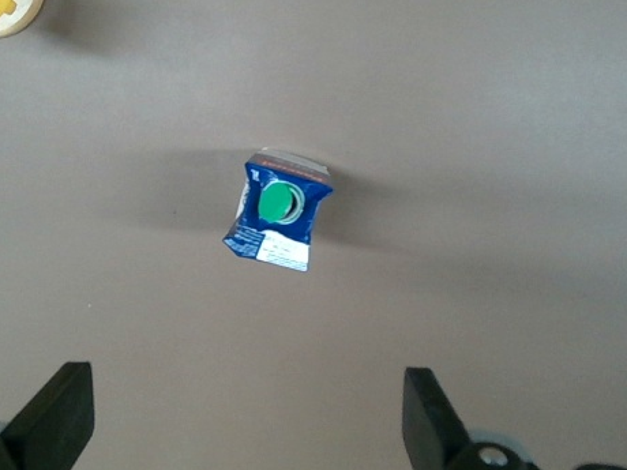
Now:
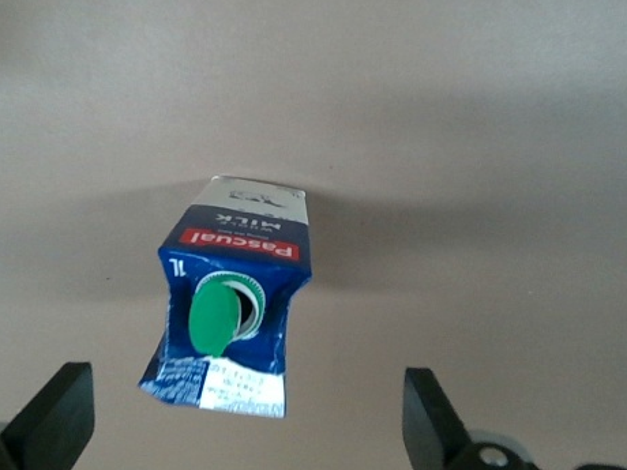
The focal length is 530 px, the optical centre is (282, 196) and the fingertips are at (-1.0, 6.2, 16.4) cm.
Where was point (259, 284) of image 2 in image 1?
[302, 191]
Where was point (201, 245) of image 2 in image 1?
[269, 166]
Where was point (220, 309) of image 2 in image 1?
[279, 198]
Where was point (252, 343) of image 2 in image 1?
[293, 226]
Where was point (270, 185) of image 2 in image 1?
[303, 158]
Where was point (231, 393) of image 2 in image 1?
[276, 252]
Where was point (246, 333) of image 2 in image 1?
[290, 218]
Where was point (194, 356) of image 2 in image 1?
[257, 228]
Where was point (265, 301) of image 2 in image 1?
[303, 202]
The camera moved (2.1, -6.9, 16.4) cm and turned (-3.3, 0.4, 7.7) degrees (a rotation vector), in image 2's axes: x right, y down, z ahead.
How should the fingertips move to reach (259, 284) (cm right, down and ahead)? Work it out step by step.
Same point in image 1: (302, 191)
Lens distortion: small
Corrected for the turn = (302, 191) rotated by (3.3, -0.4, -7.7) degrees = (295, 158)
Disparity in y = 158 - 284 = -126 px
Pixels from centre = 158 - 196 = -38 px
Depth = (focal length × move down - pixels from centre × move ahead) / disparity = (530 × (-6.9) - (-38) × 16.4) / (-126) = (-3657 - (-623.2)) / (-126) = -3033.8 / (-126) = 24.1 cm
Right of the camera = (x - centre x) × depth / focal length = (259 - 282) × 24.1 / 530 = -1.0 cm
Down from the camera = (y - centre y) × depth / focal length = (284 - 196) × 24.1 / 530 = 4.0 cm
Offset = (right, down, depth) - fingertips = (-1.0, 4.0, 24.1) - (-1.0, 6.2, 16.4) = (0.0, -2.2, 7.7) cm
If I closed now, would that point be between the fingertips? no
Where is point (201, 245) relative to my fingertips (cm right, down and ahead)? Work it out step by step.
Same point in image 1: (269, 166)
Lens distortion: small
Corrected for the turn = (269, 166) rotated by (3.3, -0.4, -7.7) degrees = (259, 138)
Disparity in y = 138 - 245 = -107 px
Pixels from centre = 138 - 196 = -58 px
Depth = (focal length × move down - pixels from centre × move ahead) / disparity = (530 × (-6.9) - (-58) × 16.4) / (-107) = (-3657 - (-951.2)) / (-107) = -2705.8 / (-107) = 25.3 cm
Right of the camera = (x - centre x) × depth / focal length = (201 - 282) × 25.3 / 530 = -3.9 cm
Down from the camera = (y - centre y) × depth / focal length = (245 - 196) × 25.3 / 530 = 2.3 cm
Offset = (right, down, depth) - fingertips = (-3.9, 2.3, 25.3) - (-1.0, 6.2, 16.4) = (-2.9, -3.9, 8.9) cm
If I closed now, would that point be between the fingertips? no
